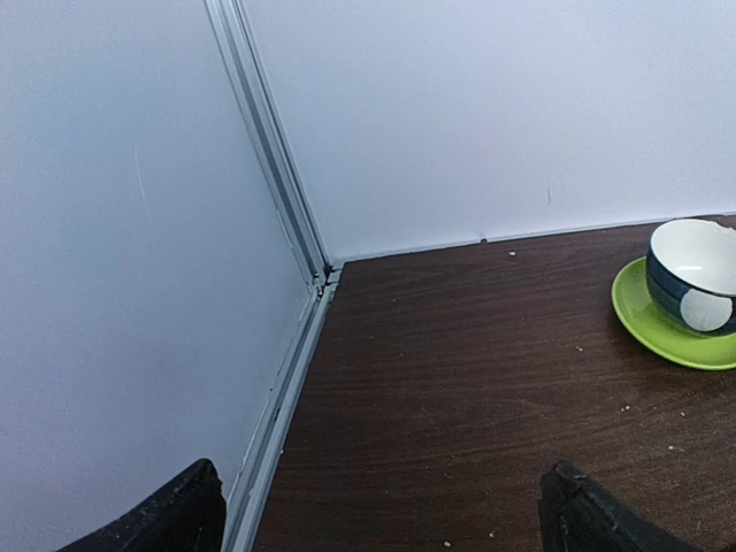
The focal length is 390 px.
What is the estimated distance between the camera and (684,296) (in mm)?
213

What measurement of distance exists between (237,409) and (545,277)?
0.312 meters

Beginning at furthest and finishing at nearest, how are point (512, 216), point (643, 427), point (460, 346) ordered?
point (512, 216) > point (460, 346) > point (643, 427)

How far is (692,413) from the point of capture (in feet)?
0.645

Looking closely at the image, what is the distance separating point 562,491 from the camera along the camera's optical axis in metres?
0.079

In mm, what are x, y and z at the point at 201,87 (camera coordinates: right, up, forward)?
(-165, 187, 305)

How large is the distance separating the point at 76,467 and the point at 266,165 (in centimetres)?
35.7

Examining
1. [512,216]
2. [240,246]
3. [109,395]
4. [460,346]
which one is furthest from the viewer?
[512,216]

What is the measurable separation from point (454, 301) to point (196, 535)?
31.9cm

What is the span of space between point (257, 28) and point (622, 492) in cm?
53.3

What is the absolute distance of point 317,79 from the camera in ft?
1.269

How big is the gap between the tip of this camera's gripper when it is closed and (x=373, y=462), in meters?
0.165

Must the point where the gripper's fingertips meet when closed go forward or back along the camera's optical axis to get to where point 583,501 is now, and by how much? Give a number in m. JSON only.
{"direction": "back", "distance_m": 0.024}

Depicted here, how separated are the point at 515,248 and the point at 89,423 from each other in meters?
0.421

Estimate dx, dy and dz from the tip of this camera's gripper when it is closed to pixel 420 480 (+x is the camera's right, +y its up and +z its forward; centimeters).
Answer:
(2.6, -7.0, 13.2)

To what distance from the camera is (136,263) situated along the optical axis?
21.8 cm

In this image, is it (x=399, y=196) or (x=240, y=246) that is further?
(x=399, y=196)

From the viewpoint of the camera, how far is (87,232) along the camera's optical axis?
7.14 inches

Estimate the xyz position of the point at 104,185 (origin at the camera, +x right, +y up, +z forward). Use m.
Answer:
(-0.171, 0.064, 0.195)

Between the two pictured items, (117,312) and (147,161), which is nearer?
(117,312)

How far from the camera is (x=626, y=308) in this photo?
0.278 m

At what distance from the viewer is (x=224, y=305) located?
308 millimetres

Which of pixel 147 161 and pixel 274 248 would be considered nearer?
pixel 147 161

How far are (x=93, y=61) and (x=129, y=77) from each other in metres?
0.036

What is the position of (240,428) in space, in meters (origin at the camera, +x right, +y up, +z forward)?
(-0.113, -0.116, 0.291)

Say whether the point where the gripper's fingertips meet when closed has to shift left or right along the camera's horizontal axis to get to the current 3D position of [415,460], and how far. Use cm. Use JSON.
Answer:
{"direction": "right", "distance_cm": 2.4}

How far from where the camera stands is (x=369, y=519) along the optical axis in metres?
0.210
